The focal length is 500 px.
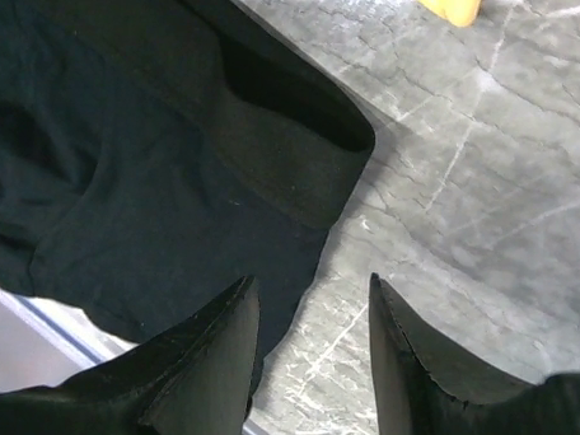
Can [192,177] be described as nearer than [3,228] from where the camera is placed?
Yes

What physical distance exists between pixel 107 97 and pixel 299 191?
0.311ft

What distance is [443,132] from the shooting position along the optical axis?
0.482ft

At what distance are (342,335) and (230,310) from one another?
11.5cm

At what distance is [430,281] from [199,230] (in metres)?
0.10

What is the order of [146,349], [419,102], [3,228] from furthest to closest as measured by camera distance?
[3,228]
[419,102]
[146,349]

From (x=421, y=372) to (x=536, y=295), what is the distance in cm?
10.3

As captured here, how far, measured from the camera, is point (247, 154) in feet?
0.54

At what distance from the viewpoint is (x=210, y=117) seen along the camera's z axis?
17.5cm

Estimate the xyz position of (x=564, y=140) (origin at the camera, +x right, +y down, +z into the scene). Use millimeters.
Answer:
(75, -21, 130)

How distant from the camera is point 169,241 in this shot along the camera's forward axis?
0.23 metres

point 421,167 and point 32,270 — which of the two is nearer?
point 421,167

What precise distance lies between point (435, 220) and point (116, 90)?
13.1cm

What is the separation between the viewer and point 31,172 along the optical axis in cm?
24.2

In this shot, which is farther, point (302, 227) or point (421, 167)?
point (302, 227)

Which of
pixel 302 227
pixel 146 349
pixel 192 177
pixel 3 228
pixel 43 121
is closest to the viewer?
pixel 146 349

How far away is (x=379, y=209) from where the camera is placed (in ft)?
0.57

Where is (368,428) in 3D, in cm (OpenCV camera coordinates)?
(3.9, 10.6, 24.7)

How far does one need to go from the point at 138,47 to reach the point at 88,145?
2.48 inches

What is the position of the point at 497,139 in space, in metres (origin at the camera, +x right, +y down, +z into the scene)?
(0.060, -0.023, 0.140)

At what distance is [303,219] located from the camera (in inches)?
6.69

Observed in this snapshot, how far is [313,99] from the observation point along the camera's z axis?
0.519 ft

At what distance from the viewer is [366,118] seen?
157 mm
